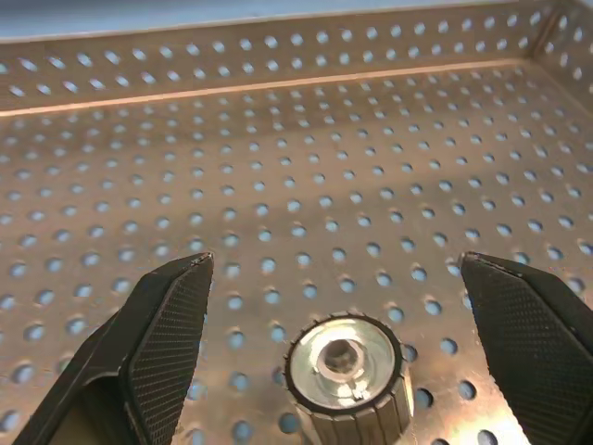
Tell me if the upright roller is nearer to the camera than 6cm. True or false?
False

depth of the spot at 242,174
~20.5cm

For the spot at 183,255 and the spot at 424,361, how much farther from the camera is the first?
~3.5cm

